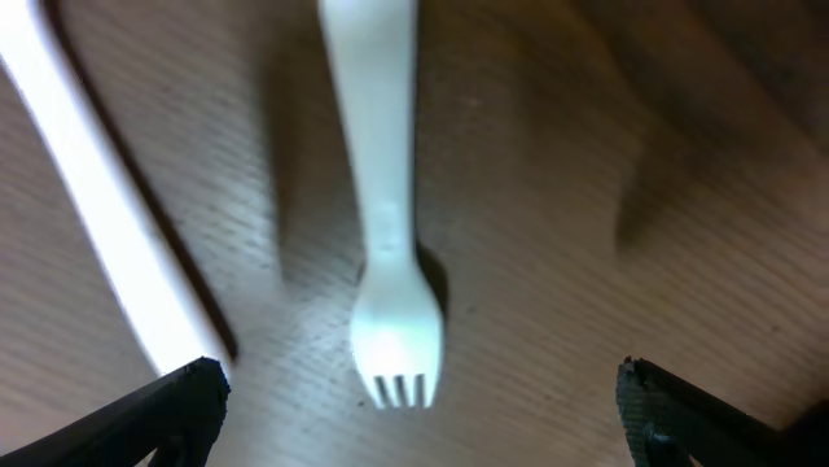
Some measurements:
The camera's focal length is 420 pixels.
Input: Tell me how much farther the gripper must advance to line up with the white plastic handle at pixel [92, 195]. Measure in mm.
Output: 29 mm from the fingertips.
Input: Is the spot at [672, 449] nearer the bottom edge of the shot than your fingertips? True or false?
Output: True.
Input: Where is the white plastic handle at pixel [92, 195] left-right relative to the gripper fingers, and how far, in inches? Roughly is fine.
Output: 3 in left, roughly.
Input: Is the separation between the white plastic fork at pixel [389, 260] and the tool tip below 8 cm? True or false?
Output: True.
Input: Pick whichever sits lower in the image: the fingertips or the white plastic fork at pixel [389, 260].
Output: In the image, the fingertips appear lower than the white plastic fork at pixel [389, 260].
